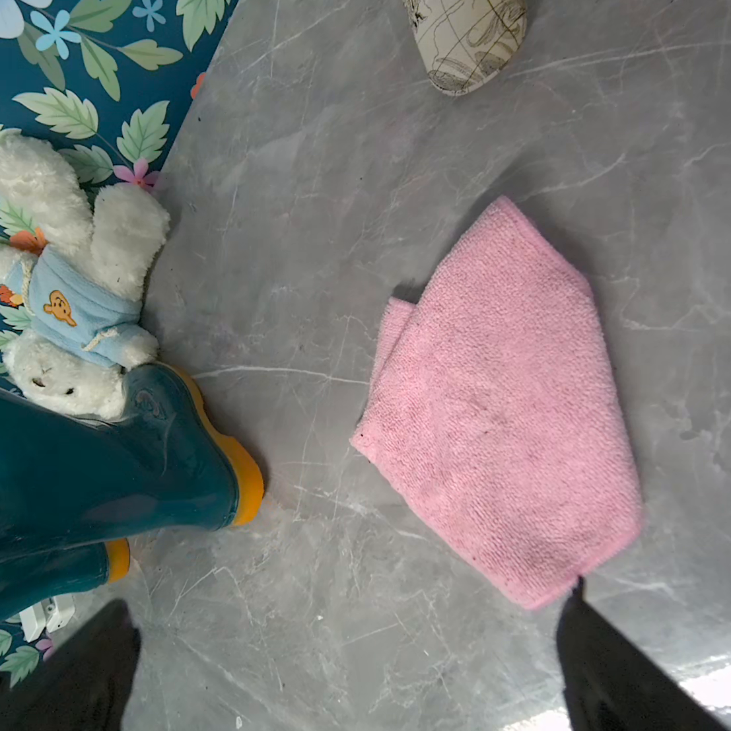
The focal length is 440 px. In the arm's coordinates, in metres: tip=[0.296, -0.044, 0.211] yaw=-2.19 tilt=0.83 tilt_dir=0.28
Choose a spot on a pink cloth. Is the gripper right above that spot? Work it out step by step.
Pink cloth: at (490, 432)
Where the gripper would land: (559, 480)
Error right in the image ≈ -0.034 m
Error up in the image ≈ 0.021 m
Image right, in the arm's axes = (cos(yaw), sin(yaw)) = (cos(-2.19), sin(-2.19)) = (-0.580, -0.814)
Image up, in the arm's axes = (-sin(yaw), cos(yaw)) = (0.814, -0.580)
Move = error right × image right + error up × image up = -0.034 × (-0.580, -0.814) + 0.021 × (0.814, -0.580) = (0.037, 0.015) m
New position = tip + move = (0.296, -0.044) + (0.037, 0.015) = (0.333, -0.029) m
Length of the move = √(0.037² + 0.015²) = 0.040 m
Lined up (within 0.02 m)? 0.040 ≥ 0.02, so no
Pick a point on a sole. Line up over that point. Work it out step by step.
Sole: at (243, 465)
Where the gripper would land: (559, 480)
Error right in the image ≈ -0.255 m
Error up in the image ≈ -0.025 m (measured parallel to the ground, though from here the point appears above the landing spot)
Image right, in the arm's axes = (cos(yaw), sin(yaw)) = (cos(-2.19), sin(-2.19)) = (-0.580, -0.814)
Image up, in the arm's axes = (-sin(yaw), cos(yaw)) = (0.814, -0.580)
Move = error right × image right + error up × image up = -0.255 × (-0.580, -0.814) + (-0.025) × (0.814, -0.580) = (0.128, 0.222) m
New position = tip + move = (0.296, -0.044) + (0.128, 0.222) = (0.424, 0.178) m
Length of the move = √(0.128² + 0.222²) = 0.256 m
Lined up to begin with (within 0.02 m)? 0.256 ≥ 0.02, so no
